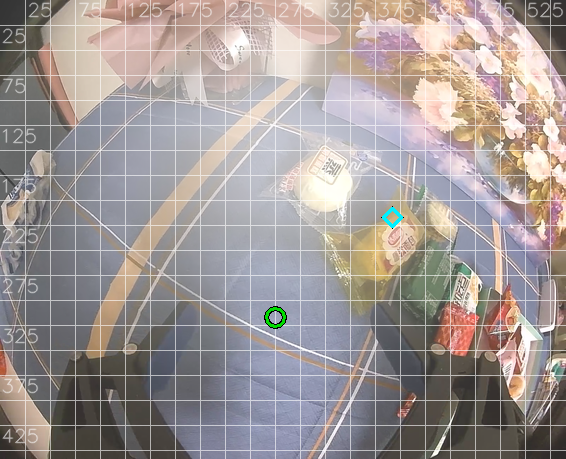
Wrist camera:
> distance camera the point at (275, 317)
It's about 17.0 centimeters away.
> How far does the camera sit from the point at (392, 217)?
I'd estimate 16.8 centimeters.
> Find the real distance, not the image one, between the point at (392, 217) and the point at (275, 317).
My estimate is 13.0 centimeters.
